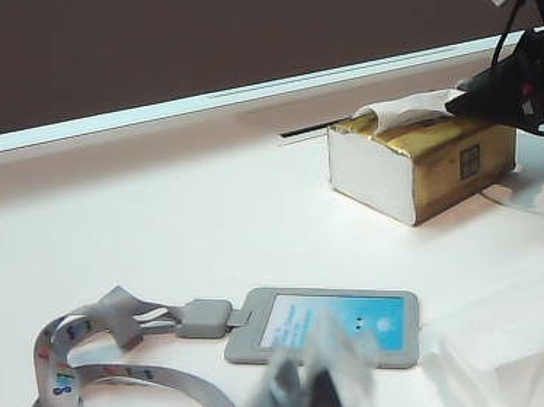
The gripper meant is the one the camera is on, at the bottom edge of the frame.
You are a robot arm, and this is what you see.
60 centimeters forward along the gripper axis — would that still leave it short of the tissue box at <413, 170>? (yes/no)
No.
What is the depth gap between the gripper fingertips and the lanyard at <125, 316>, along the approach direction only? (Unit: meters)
0.210 meters.
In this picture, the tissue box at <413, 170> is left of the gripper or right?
Right, no doubt.
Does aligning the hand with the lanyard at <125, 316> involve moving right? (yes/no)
No.
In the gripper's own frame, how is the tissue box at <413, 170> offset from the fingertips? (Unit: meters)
Go 0.041 meters to the right, 0.188 meters down and 0.348 meters forward.
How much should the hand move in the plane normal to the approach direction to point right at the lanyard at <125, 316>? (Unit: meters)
The in-plane displacement from the gripper axis to the lanyard at <125, 316> amounts to 0.129 meters to the left and 0.197 meters down.
